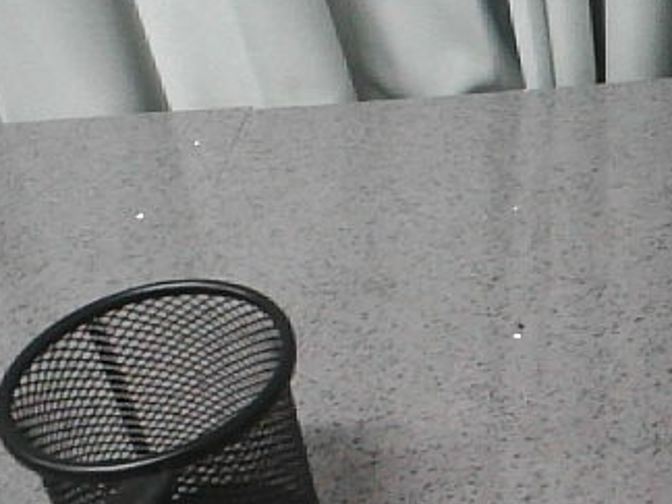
point (463, 407) z-depth: 42 cm
point (519, 285) depth: 48 cm
Euclidean point (519, 285)–point (34, 496): 23 cm
